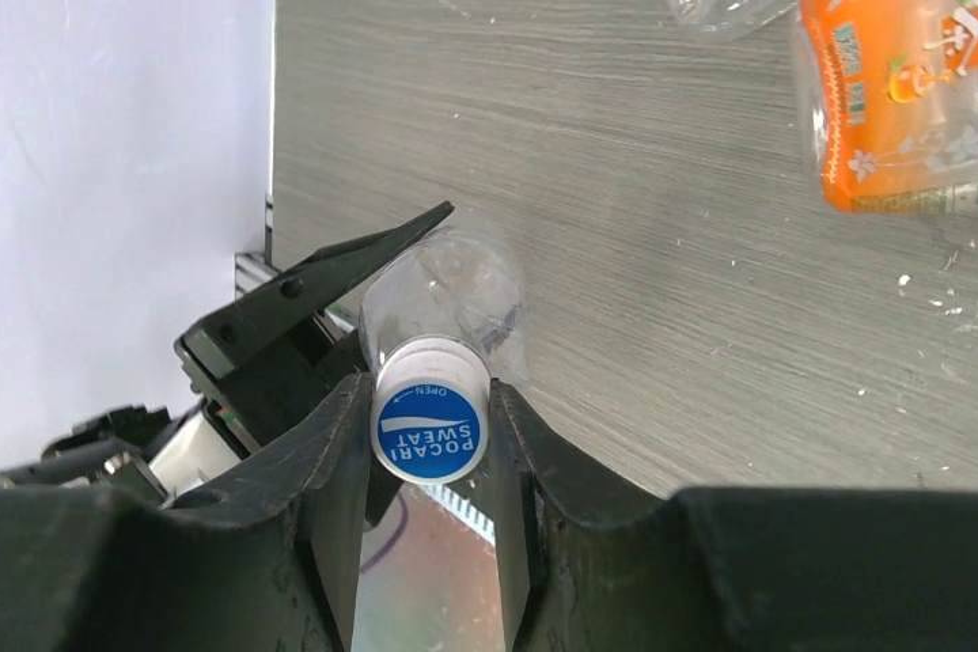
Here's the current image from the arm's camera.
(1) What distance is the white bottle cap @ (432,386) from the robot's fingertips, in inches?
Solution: around 0.5 in
